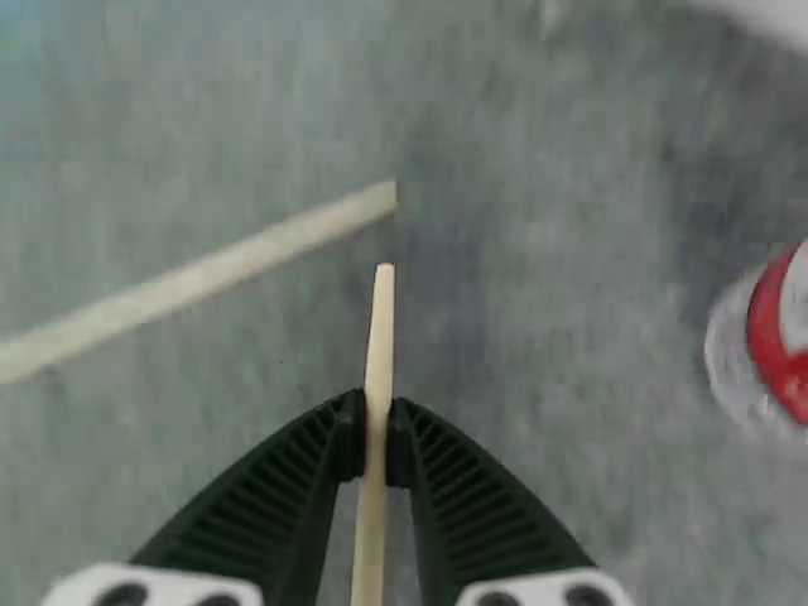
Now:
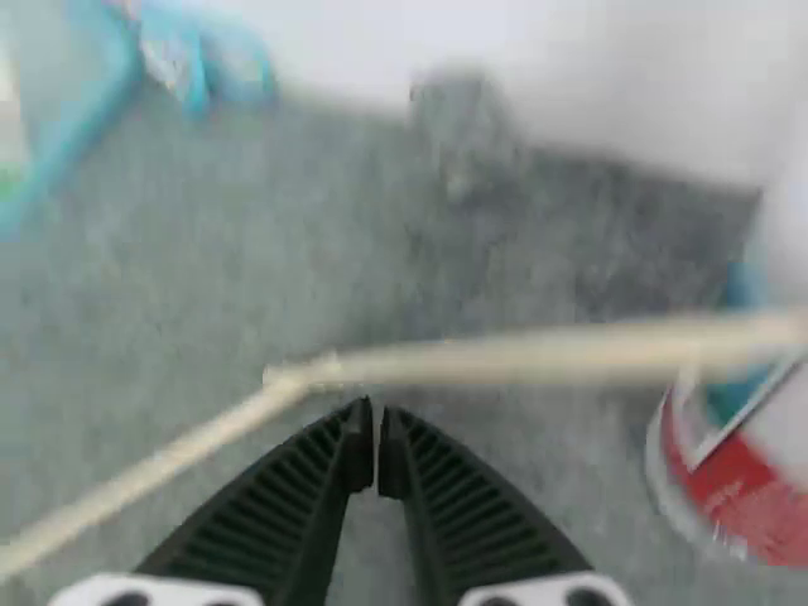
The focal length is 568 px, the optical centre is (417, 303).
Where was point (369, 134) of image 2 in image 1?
out of view
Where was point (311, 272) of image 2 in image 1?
[369, 91]
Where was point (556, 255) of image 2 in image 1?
[645, 111]
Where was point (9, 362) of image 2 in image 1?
[24, 146]
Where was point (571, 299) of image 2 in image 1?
[654, 162]
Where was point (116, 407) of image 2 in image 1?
[147, 209]
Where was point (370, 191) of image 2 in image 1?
[444, 6]
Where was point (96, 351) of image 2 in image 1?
[123, 146]
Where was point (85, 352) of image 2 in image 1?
[110, 146]
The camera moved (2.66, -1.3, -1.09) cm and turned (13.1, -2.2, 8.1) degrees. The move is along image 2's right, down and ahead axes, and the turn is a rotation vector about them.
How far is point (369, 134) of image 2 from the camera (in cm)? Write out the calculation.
Same point in image 1: out of view, so can't triangulate
Estimated depth ≈ 25.9 cm
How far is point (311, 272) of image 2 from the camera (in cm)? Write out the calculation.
Same point in image 1: (369, 91)
Lens distortion: small
Without the rotation = (369, 91) rotated by (-13.1, 2.2, -8.1) degrees = (374, 236)
Parallax in x = 374 − 311 = 63 px
Pixels from centre = 374 − 417 = -43 px
Depth = (focal length × move right − pixels from centre × move ahead) ÷ parallax = (568 × 2.66 − (-43) × (-1.09)) ÷ 63 = (1510.88 − 46.87) ÷ 63 = 1464.01 ÷ 63 = 23.2 cm
